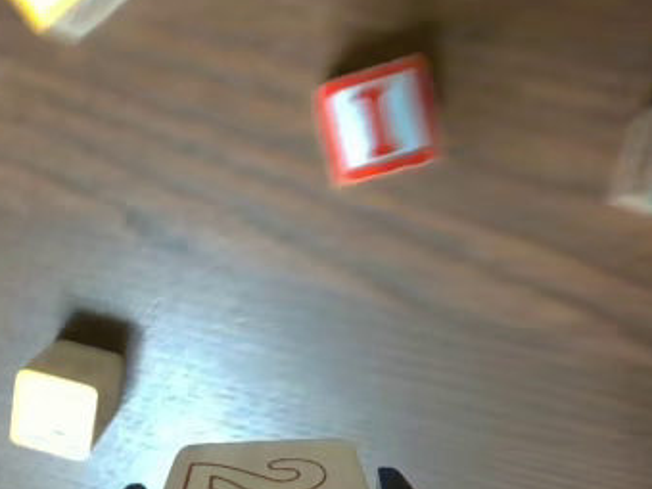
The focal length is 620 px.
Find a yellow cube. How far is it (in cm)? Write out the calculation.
Pixel: (68, 384)
Opposite edges: (51, 453), (79, 344)
Apparent span = sqrt((79 - 51)^2 + (453 - 344)^2) = 113 px
Physical span ≈ 4.1 cm
Distance = focal length * physical span / apparent span = 620 * 4.1 / 113 = 22.5 cm
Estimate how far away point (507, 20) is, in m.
0.192
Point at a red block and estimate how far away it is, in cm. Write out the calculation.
Pixel: (374, 104)
Opposite edges: (321, 136), (434, 105)
Apparent span = sqrt((434 - 321)^2 + (136 - 105)^2) = 117 px
Physical span ≈ 3.2 cm
Distance = focal length * physical span / apparent span = 620 * 3.2 / 117 = 17.0 cm
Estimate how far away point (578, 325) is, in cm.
21.5
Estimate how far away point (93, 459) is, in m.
0.260
